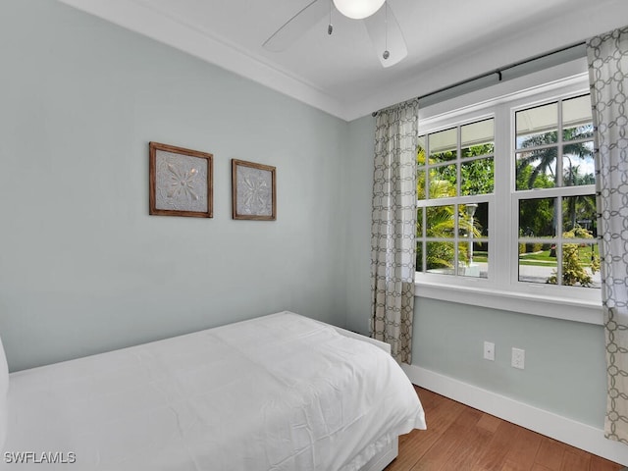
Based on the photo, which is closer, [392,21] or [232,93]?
[392,21]

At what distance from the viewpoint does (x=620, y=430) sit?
61.2 inches

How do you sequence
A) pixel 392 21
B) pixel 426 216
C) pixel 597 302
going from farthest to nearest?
1. pixel 426 216
2. pixel 597 302
3. pixel 392 21

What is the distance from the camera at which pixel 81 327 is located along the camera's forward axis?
155 centimetres

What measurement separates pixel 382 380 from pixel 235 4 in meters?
2.22

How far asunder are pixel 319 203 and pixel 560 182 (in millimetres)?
1785

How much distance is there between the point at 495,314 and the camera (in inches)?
81.4

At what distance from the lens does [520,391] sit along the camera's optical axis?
196 cm

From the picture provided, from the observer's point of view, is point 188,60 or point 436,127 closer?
point 188,60

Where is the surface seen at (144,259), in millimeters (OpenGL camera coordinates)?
(-1008, -143, -1752)

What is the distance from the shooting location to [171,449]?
2.86 ft

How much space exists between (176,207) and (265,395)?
127 cm

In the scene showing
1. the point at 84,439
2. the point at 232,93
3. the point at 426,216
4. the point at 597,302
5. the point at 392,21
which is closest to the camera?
the point at 84,439

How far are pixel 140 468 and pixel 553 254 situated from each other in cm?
239

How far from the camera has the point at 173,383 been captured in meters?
1.24

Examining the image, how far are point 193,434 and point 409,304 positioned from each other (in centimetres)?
193

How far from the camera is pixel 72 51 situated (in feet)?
4.99

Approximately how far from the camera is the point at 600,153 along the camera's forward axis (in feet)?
5.38

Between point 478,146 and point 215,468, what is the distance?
8.23ft

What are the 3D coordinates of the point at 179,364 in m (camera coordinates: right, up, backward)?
(-0.65, -0.62, -1.41)

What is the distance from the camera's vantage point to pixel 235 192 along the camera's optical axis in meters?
2.15

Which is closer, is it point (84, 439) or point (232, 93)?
point (84, 439)

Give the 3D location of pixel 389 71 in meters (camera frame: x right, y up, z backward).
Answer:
(0.61, 1.33, -2.38)
